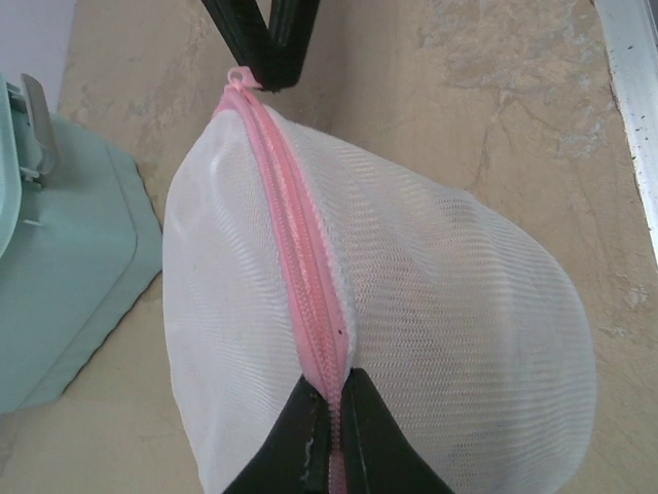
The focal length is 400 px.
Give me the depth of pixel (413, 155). 0.261m
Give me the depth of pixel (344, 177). 0.115m
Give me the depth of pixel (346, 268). 0.096m
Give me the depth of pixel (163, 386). 0.351m
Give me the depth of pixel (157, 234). 0.378m
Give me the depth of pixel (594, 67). 0.211m
